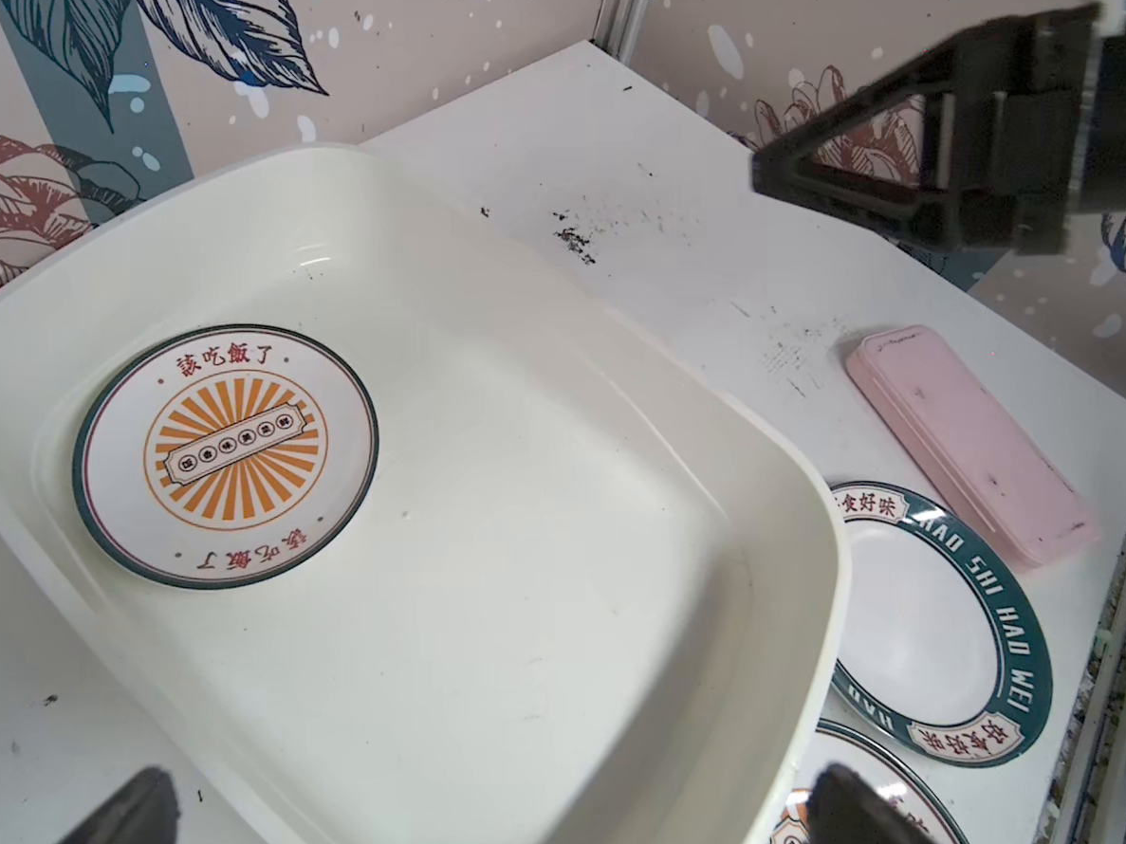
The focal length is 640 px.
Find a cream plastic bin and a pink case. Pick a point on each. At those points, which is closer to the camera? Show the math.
Cream plastic bin: at (497, 713), depth ≈ 36.5 cm
Pink case: at (990, 472), depth ≈ 48.8 cm
Compare the depths: 36.5 < 48.8
Answer: cream plastic bin
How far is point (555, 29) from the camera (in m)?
0.763
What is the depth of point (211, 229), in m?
0.447
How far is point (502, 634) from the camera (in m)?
0.389
